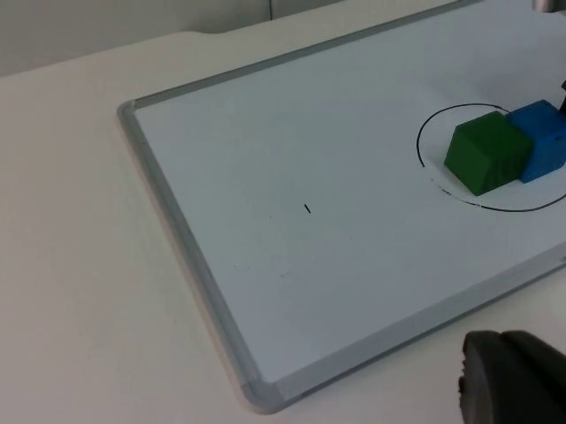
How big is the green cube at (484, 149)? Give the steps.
Physical span ≈ 7.6 cm
Endpoints: (459, 124), (515, 180)
Span in the image = sqrt((515 - 459)^2 + (180 - 124)^2) = 79 px
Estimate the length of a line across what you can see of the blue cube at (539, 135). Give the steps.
Physical span ≈ 6.6 cm
Endpoints: (533, 104), (548, 172)
Span in the image = sqrt((548 - 533)^2 + (172 - 104)^2) = 70 px
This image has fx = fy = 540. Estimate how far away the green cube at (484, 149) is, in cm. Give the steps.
Distance = focal length * physical span / span in the image = 540 * 7.6 / 79 = 51.9 cm
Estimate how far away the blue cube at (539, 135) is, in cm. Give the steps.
Distance = focal length * physical span / span in the image = 540 * 6.6 / 70 = 50.9 cm
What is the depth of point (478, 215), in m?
0.496
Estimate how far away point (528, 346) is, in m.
0.108
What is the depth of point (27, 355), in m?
0.421
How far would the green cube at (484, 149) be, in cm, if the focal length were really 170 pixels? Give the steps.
Distance = focal length * physical span / span in the image = 170 * 7.6 / 79 = 16.4 cm
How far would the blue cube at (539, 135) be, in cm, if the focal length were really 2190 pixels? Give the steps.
Distance = focal length * physical span / span in the image = 2190 * 6.6 / 70 = 206.5 cm
